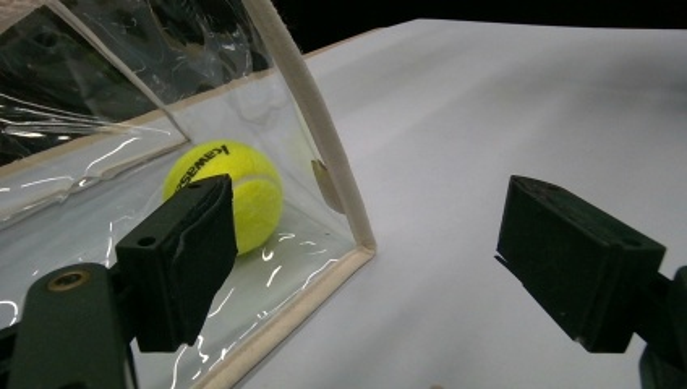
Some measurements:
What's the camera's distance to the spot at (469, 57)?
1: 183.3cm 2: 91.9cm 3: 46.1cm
3

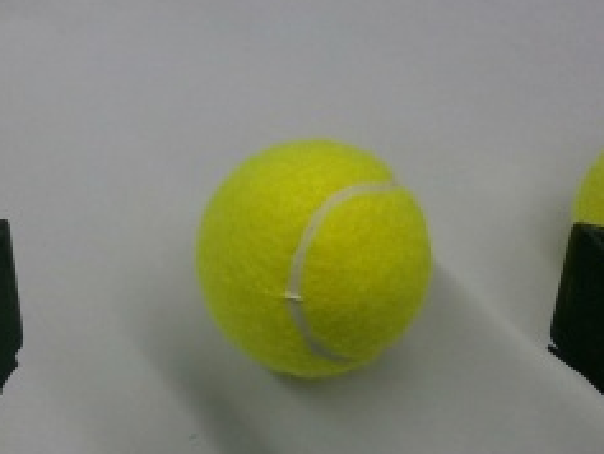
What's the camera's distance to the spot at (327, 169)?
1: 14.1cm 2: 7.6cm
1

